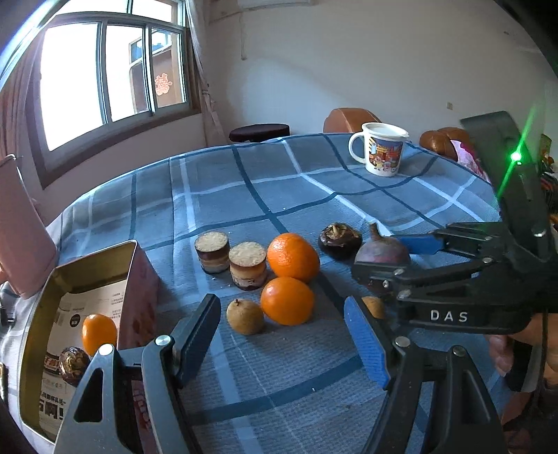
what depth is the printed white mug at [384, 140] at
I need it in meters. roughly 0.338 m
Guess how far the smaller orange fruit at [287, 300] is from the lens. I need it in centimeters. roughly 14.6 cm
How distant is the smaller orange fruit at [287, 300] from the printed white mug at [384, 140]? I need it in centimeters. roughly 35.4 cm
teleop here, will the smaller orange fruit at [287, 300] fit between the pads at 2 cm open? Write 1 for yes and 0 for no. 0
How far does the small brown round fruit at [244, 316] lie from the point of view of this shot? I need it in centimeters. roughly 14.3 cm
